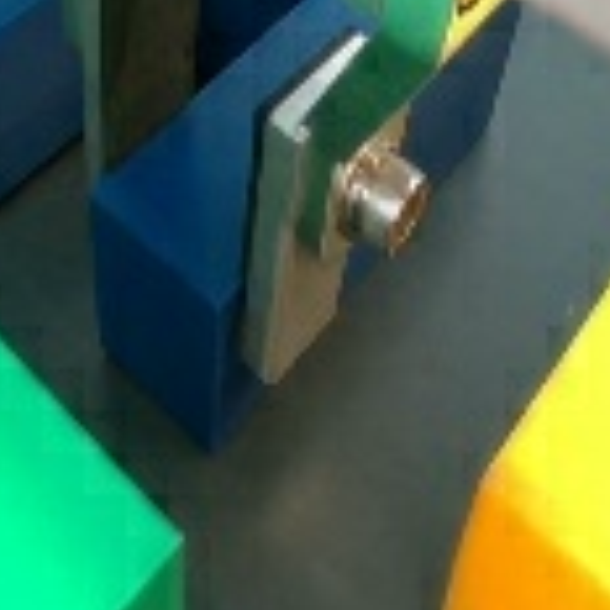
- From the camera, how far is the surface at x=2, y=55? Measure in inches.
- Approximately 6.5in
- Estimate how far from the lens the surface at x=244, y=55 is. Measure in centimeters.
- Approximately 19.0cm
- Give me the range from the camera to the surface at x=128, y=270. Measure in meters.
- Approximately 0.147m
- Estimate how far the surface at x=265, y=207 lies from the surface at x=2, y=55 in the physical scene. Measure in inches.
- Approximately 2.7in
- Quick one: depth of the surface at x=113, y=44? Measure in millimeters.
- Approximately 154mm
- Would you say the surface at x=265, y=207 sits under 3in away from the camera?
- No
